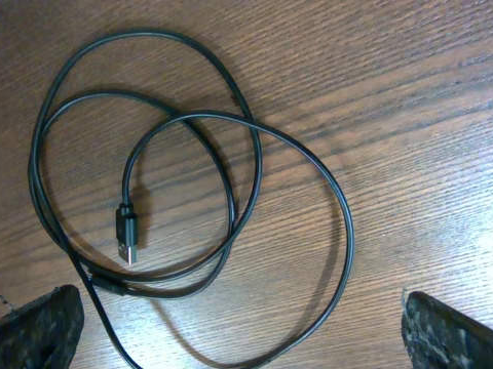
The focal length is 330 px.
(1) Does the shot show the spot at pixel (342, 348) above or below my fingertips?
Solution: Below.
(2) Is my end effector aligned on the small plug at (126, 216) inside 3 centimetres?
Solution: No.
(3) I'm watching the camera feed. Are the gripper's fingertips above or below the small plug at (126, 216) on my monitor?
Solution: Below.
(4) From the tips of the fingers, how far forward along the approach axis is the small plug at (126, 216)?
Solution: 8.3 centimetres.
